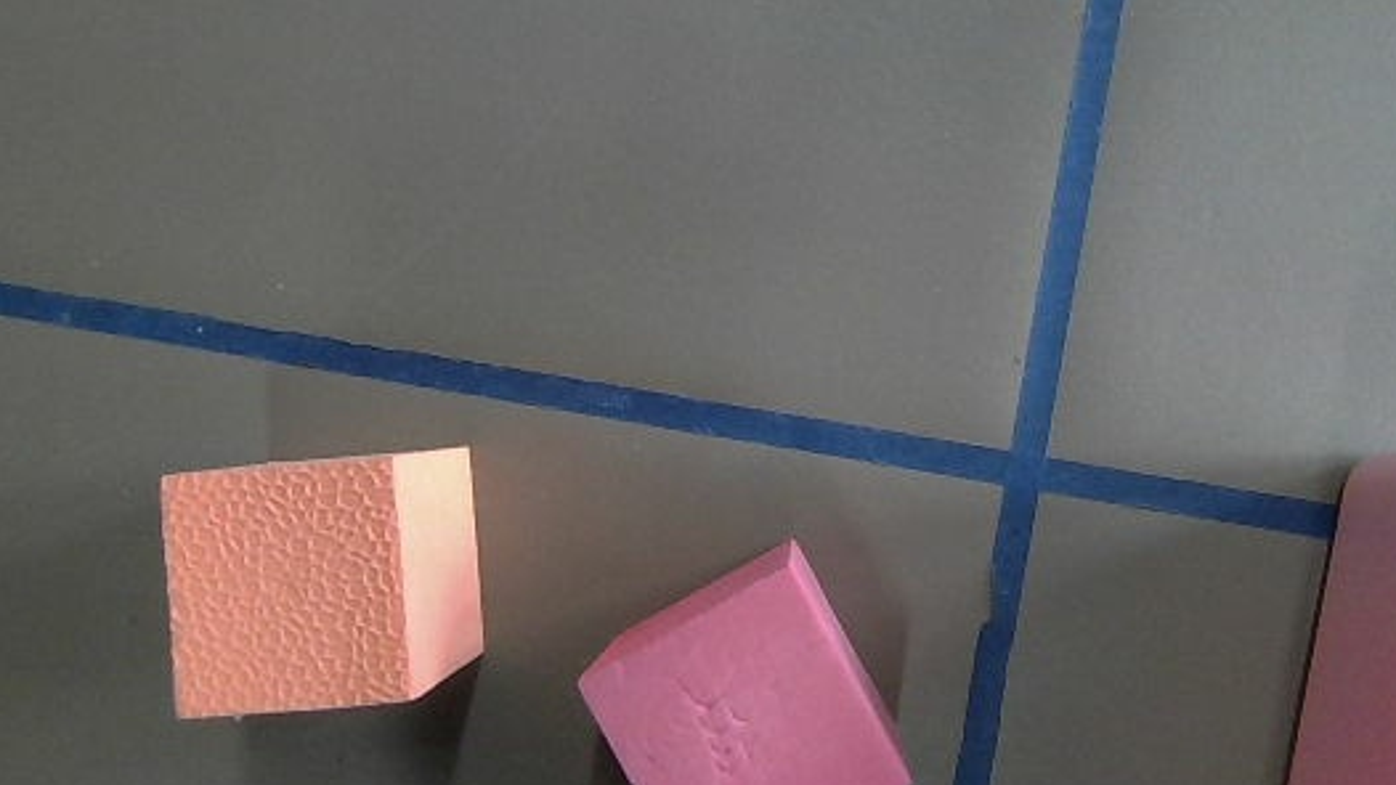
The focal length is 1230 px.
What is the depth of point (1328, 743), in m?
0.321
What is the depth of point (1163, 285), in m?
0.348
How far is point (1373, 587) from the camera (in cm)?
31.0
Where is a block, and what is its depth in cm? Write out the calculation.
Pixel: (739, 709)
Endpoints: (633, 783), (859, 661)
Size in the image = √((859 - 633)² + (783 - 661)²) = 257 px
Real size ≈ 6.2 cm
Distance from the camera = focal length · real size / size in the image = 1230 · 6.2 / 257 = 29.7 cm
